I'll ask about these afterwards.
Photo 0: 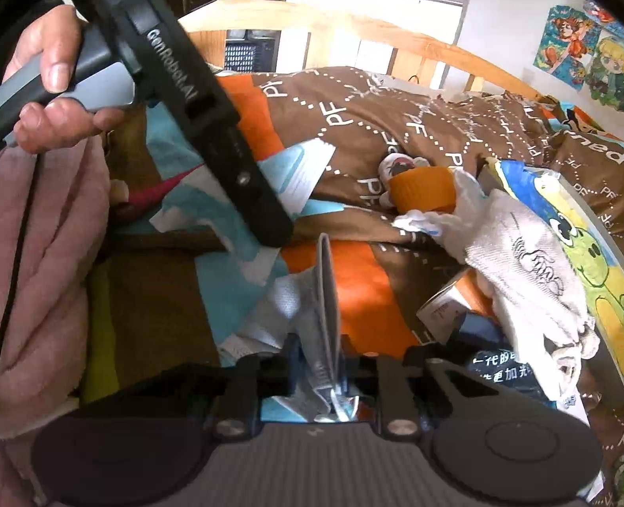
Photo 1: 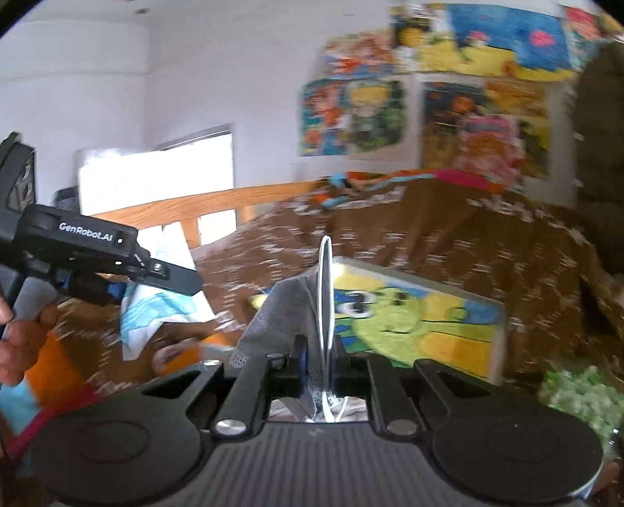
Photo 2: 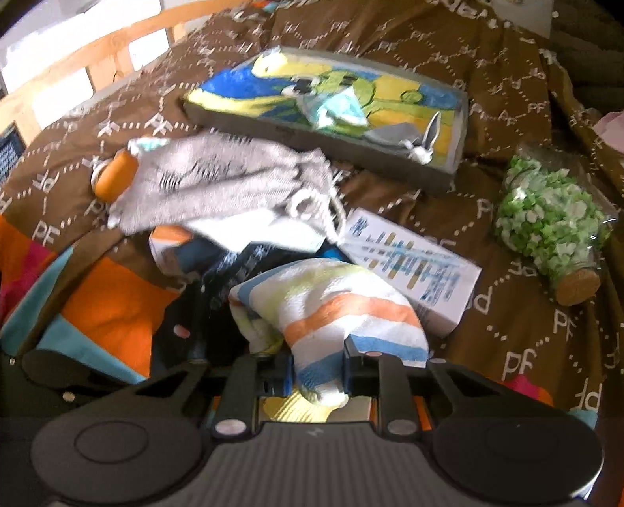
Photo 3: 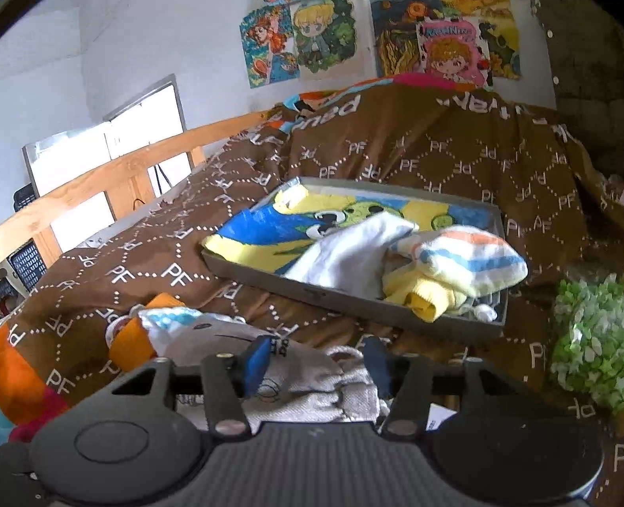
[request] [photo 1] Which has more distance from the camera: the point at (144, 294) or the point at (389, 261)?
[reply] the point at (389, 261)
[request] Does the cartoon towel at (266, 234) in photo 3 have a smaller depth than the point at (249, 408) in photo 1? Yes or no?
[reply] no
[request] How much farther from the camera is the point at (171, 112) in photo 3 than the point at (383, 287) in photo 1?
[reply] 33.2 inches
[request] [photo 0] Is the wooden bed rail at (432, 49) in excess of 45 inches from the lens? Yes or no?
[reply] no
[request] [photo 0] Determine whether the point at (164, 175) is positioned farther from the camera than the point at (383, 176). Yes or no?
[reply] no
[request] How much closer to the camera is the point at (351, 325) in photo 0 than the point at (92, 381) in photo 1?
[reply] 2.5 inches
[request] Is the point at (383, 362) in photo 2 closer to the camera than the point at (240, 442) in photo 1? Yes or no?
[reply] no
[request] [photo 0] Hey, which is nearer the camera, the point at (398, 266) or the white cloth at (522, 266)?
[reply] the white cloth at (522, 266)
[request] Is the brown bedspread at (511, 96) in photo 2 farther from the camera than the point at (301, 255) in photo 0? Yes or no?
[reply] yes
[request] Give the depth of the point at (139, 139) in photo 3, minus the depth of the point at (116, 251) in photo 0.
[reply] 55.9 inches
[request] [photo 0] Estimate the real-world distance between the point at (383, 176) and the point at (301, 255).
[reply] 5.2 inches
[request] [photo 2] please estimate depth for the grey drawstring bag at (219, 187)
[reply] 6.8 inches
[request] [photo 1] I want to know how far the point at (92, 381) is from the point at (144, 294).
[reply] 7.3 inches
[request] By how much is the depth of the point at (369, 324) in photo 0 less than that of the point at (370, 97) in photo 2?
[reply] 8.4 inches
